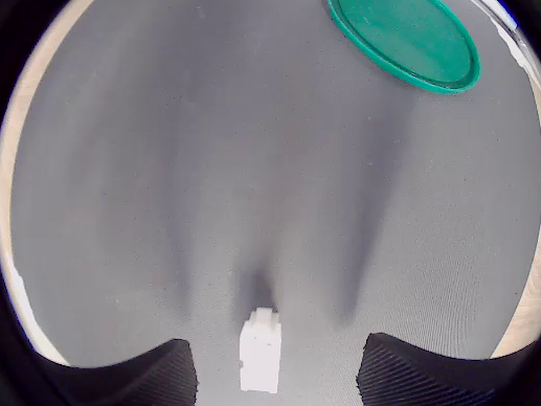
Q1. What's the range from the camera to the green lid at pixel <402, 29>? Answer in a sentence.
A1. The green lid at pixel <402, 29> sits 3.8 inches from the camera.

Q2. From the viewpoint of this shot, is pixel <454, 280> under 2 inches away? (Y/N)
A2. N

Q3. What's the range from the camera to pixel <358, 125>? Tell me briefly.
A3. Pixel <358, 125> appears at a camera distance of 3.9 inches.

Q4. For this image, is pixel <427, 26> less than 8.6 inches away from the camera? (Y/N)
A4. Y

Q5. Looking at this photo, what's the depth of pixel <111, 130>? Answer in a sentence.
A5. As far as I can tell, pixel <111, 130> is 4.0 inches from the camera.

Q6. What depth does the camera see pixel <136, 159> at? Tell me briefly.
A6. Along the camera's viewing axis, pixel <136, 159> is 4.0 inches out.

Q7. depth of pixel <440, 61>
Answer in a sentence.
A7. In this image, the depth of pixel <440, 61> is roughly 3.8 inches.

